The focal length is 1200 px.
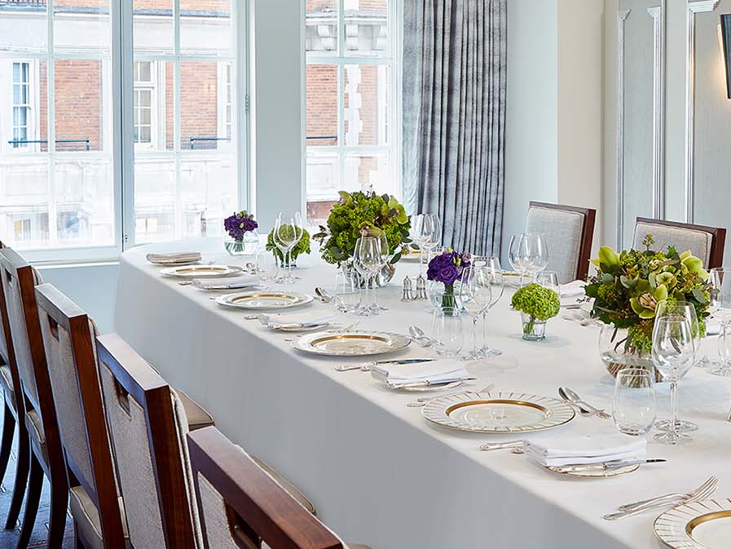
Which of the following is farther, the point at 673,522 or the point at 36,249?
the point at 36,249

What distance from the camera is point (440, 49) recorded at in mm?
6779

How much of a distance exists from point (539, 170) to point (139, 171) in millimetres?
2215

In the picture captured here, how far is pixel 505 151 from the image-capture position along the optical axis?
707 centimetres

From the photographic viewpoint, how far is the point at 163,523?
5.32 feet

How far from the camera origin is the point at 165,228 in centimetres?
663

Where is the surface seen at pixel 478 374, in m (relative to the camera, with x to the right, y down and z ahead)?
(0.25, 0.22, 2.60)

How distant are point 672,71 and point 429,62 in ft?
4.62

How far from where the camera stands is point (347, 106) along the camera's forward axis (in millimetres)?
6948

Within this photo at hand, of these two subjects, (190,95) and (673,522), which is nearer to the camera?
(673,522)

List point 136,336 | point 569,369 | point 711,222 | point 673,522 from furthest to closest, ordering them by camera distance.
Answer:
point 711,222, point 136,336, point 569,369, point 673,522

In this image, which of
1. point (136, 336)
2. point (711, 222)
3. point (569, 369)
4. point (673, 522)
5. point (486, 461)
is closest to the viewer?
point (673, 522)

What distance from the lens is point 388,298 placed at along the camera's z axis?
3.79 metres

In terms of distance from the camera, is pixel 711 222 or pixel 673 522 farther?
pixel 711 222

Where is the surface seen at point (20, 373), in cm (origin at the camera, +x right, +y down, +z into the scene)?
(-94, 27, 333)

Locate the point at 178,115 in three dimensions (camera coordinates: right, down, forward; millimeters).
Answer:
(-1005, -860, 6541)

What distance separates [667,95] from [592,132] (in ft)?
2.01

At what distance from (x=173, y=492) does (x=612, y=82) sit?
17.6ft

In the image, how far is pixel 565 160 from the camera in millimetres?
6595

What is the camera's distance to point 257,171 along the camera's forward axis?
21.7 ft

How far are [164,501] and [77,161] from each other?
5000 mm

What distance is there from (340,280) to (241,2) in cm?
314

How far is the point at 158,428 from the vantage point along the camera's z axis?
159cm
